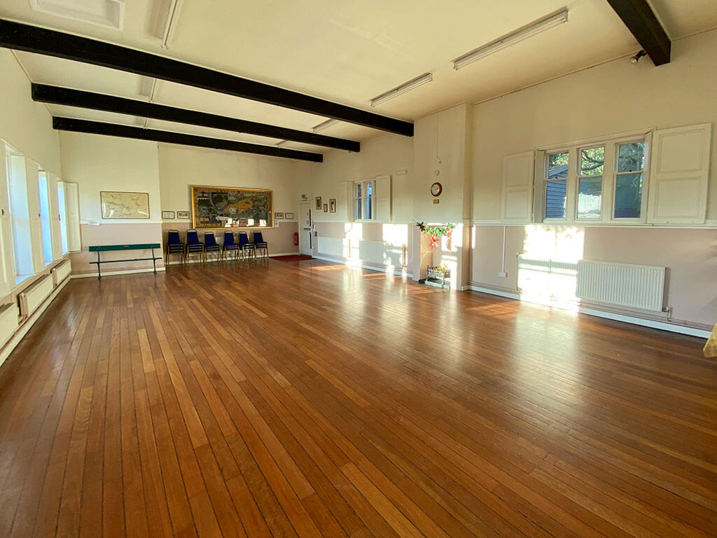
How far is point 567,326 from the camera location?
14.2 feet

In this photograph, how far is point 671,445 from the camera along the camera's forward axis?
81.3 inches

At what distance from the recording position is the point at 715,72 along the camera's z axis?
3.69 m

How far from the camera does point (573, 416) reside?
237 centimetres

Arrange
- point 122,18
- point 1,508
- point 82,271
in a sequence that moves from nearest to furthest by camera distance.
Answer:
point 1,508, point 122,18, point 82,271

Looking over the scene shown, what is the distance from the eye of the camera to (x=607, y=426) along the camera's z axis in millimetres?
2252

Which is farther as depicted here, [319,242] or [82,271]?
[319,242]

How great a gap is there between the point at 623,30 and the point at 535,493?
4.81 meters

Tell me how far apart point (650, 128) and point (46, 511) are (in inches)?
251

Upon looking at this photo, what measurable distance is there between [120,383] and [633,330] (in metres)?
5.61

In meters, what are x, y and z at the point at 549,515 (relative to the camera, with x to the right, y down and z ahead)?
(0.90, 1.16, 1.57)

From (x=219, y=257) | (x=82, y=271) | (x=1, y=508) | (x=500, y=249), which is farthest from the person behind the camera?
(x=219, y=257)

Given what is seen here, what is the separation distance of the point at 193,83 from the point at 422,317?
4545 millimetres

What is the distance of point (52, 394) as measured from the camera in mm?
2689

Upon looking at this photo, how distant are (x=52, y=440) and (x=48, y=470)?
0.34 meters

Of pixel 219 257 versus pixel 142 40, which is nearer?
pixel 142 40

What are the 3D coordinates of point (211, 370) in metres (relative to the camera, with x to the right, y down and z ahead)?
(-1.36, 0.94, 3.09)

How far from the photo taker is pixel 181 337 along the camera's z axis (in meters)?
3.96

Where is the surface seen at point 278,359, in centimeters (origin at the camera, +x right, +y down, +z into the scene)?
(-80, 90, 335)

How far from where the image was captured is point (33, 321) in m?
4.57

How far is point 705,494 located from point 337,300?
456cm

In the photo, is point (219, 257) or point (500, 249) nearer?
point (500, 249)

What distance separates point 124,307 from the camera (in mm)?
5309
